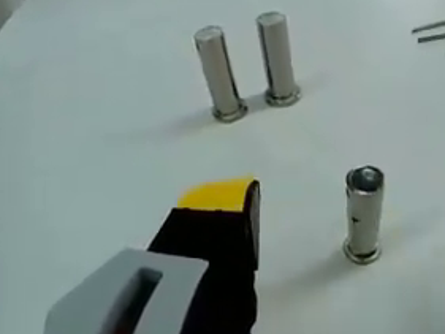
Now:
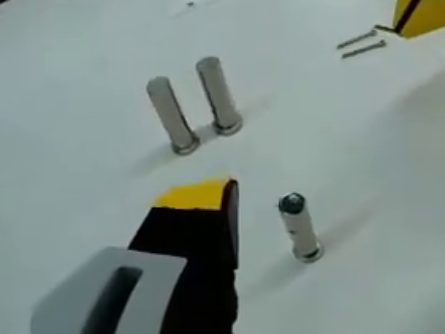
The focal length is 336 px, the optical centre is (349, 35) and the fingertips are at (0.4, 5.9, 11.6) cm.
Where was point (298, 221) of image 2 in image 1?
[368, 205]
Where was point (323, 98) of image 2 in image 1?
[395, 80]
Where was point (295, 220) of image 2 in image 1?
[365, 202]
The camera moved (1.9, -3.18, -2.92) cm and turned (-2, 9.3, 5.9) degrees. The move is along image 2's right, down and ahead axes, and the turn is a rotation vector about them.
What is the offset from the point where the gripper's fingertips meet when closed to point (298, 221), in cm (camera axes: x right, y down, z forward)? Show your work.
In image 1: (368, 205)
Lens distortion: too large to triangulate
Estimated depth ≈ 14.0 cm
Right of the camera ≈ -2.4 cm
Down from the camera ≈ 8.8 cm
Offset = (right, down, depth) - fingertips = (-2.4, 8.8, 14.0) - (0.4, 5.9, 11.6) = (-2.8, 2.9, 2.4) cm
Between the fingers? no
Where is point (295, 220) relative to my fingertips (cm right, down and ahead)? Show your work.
In image 1: (365, 202)
Lens distortion: too large to triangulate
Estimated depth ≈ 13.9 cm
Right of the camera ≈ -2.6 cm
Down from the camera ≈ 8.7 cm
Offset = (right, down, depth) - fingertips = (-2.6, 8.7, 13.9) - (0.4, 5.9, 11.6) = (-3.0, 2.8, 2.3) cm
Between the fingers? no
